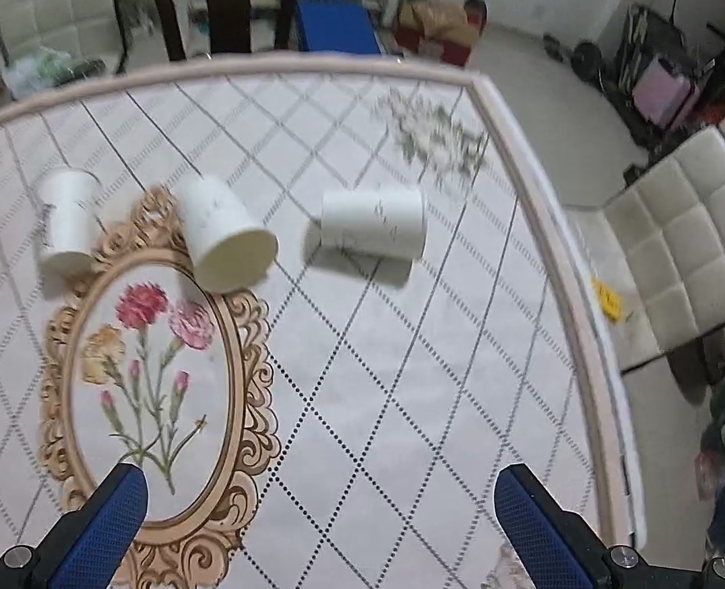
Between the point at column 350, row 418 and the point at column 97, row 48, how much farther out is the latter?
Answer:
About 589 mm
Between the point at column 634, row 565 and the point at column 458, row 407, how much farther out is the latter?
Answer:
About 287 mm
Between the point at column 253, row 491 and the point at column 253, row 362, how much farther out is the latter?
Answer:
About 44 mm
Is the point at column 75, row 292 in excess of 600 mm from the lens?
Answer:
No
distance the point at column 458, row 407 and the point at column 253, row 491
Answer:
About 187 mm
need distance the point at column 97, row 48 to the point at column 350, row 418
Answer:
About 1309 mm
